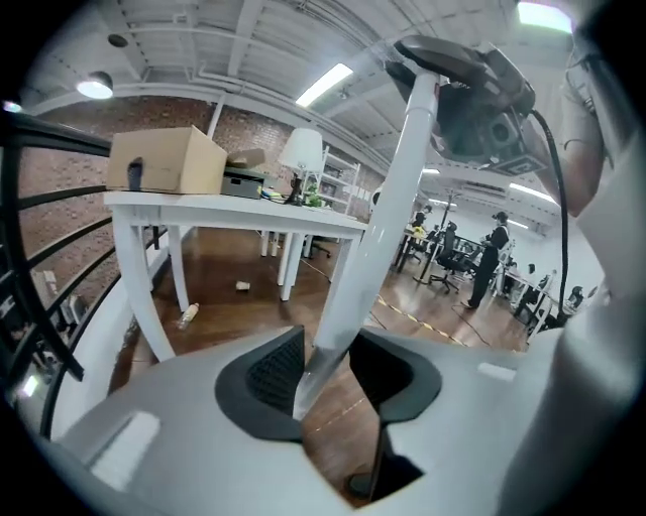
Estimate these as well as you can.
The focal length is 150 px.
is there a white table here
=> Yes
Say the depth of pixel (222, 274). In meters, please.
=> 1.26 m
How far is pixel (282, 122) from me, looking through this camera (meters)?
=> 2.52 m
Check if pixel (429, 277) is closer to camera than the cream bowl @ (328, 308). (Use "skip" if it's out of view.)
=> skip
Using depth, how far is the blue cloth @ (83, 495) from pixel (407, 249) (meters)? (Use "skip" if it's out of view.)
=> skip
